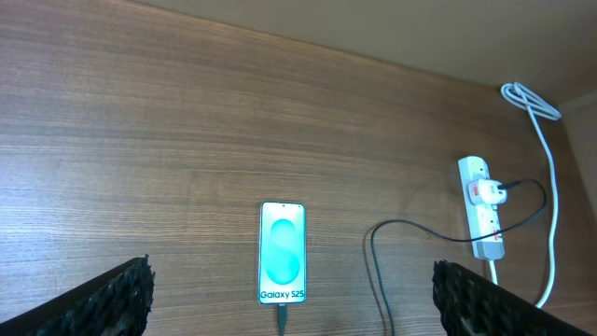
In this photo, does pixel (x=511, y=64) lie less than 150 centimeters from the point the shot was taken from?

yes

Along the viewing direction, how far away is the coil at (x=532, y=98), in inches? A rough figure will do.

31 inches, roughly.

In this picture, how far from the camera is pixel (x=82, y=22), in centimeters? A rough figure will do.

46 centimeters.

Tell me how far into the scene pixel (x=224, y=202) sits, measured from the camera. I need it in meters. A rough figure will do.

Depth: 0.45 meters.

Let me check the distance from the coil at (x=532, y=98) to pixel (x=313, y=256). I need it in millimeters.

737 millimeters

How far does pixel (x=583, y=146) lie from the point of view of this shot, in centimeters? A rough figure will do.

Estimated at 80 centimeters.

